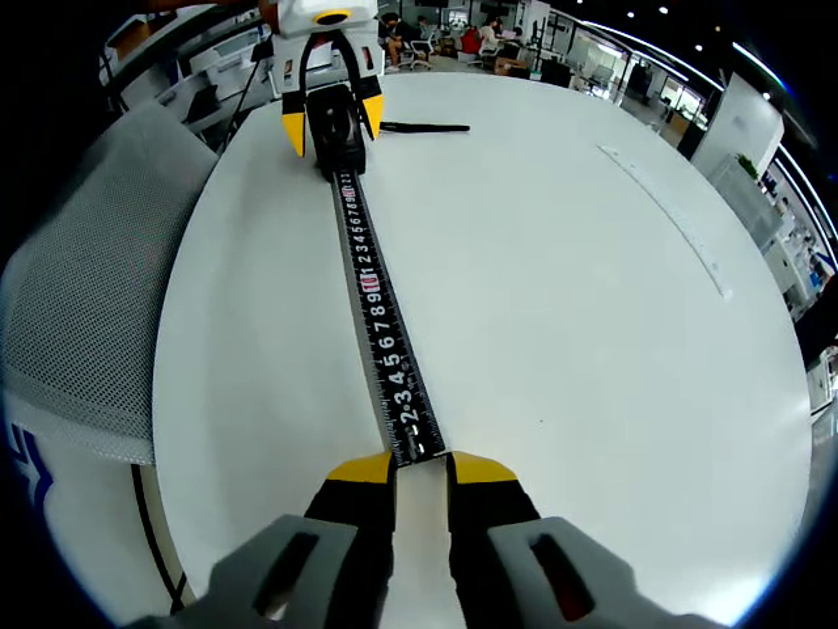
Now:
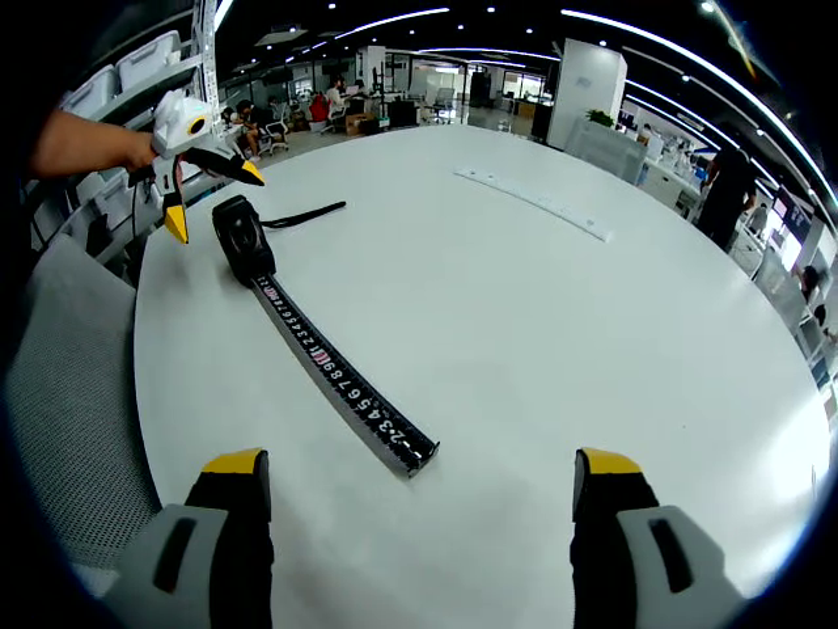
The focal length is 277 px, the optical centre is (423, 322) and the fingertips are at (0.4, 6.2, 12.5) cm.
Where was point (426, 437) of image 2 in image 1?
[439, 433]
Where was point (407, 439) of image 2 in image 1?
[418, 425]
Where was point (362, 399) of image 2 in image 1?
[392, 352]
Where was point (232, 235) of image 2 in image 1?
[323, 122]
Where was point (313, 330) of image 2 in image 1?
[376, 249]
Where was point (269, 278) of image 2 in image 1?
[353, 177]
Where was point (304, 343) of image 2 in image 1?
[358, 261]
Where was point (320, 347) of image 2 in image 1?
[374, 271]
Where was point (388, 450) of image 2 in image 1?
[390, 427]
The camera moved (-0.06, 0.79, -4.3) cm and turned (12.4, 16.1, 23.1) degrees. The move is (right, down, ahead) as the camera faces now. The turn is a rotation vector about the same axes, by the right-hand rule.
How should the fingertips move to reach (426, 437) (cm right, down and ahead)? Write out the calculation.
Same point in image 1: (439, 433)
Lens distortion: small
Without the rotation = (439, 433) rotated by (-12.4, -16.1, -23.1) degrees = (420, 508)
Disparity in y = 508 − 437 = 71 px
Pixels from centre = 508 − 322 = 186 px
Depth = (focal length × move down − pixels from centre × move ahead) ÷ disparity = (277 × 0.79 − 186 × (-4.3)) ÷ 71 = (218.83 − (-799.8)) ÷ 71 = 1018.63 ÷ 71 = 14.3 cm
Right of the camera ≈ 0.1 cm
Down from the camera ≈ 6.3 cm
Offset = (right, down, depth) − fingertips = (0.1, 6.3, 14.3) − (0.4, 6.2, 12.5) = (-0.3, 0.1, 1.8) cm
Would closing now pinch that exact spot? no
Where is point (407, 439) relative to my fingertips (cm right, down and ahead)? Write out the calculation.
Same point in image 1: (418, 425)
Lens distortion: small
Without the rotation = (418, 425) rotated by (-12.4, -16.1, -23.1) degrees = (395, 512)
Disparity in y = 512 − 439 = 73 px
Pixels from centre = 512 − 322 = 190 px
Depth = (focal length × move down − pixels from centre × move ahead) ÷ disparity = (277 × 0.79 − 190 × (-4.3)) ÷ 73 = (218.83 − (-817)) ÷ 73 = 1035.83 ÷ 73 = 14.2 cm
Right of the camera ≈ -0.9 cm
Down from the camera ≈ 6.4 cm
Offset = (right, down, depth) − fingertips = (-0.9, 6.4, 14.2) − (0.4, 6.2, 12.5) = (-1.3, 0.2, 1.7) cm
Would closing now pinch that exact spot? no
